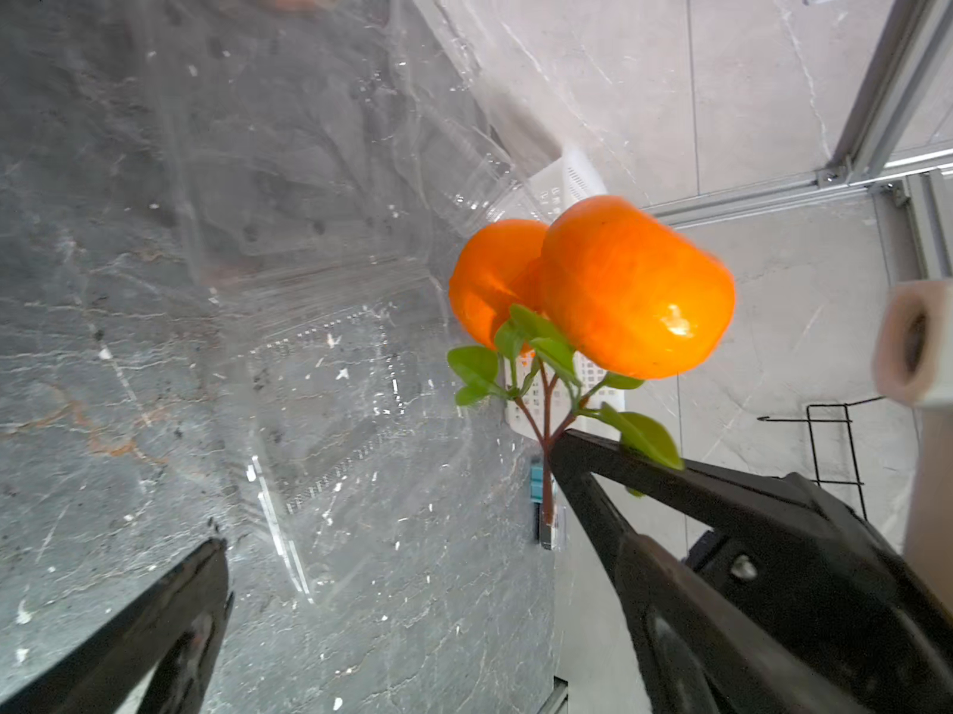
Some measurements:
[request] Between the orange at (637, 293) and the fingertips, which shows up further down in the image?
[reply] The fingertips are further down in the image.
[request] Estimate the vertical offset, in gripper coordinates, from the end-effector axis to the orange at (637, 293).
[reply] Move the gripper 4.8 centimeters up.
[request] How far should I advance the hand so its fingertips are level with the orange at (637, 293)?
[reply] 4.6 centimeters more.
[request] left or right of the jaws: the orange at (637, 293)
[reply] Right!
